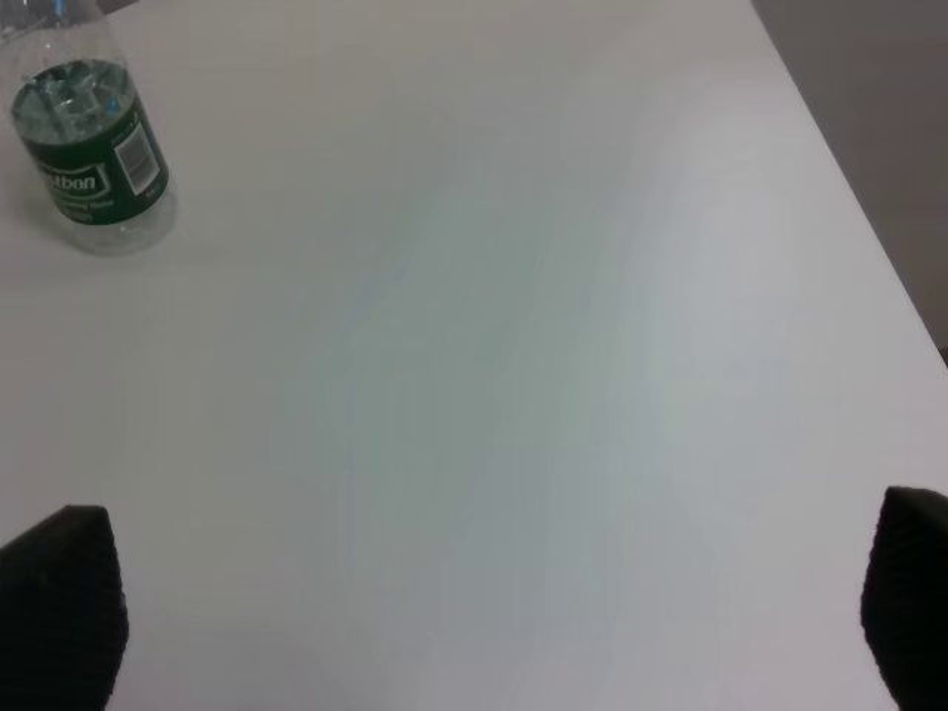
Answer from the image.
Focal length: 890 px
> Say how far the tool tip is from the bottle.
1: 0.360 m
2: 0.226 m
1
